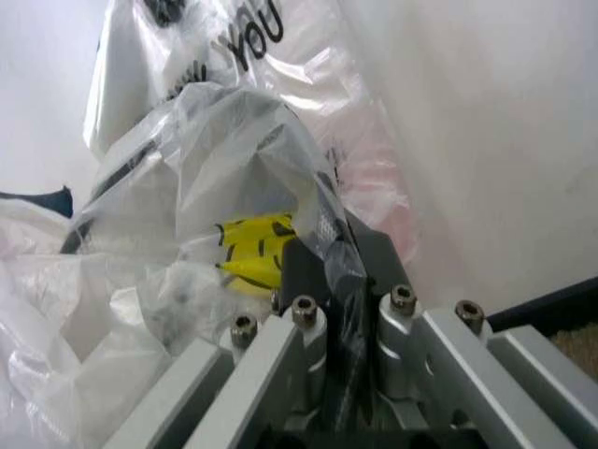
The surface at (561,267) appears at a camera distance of 384 millimetres.
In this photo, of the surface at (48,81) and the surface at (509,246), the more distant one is the surface at (48,81).
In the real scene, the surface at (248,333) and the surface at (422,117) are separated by 337 millimetres, point to point.
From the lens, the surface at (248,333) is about 84 millimetres away.
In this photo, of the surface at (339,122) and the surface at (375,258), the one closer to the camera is the surface at (375,258).
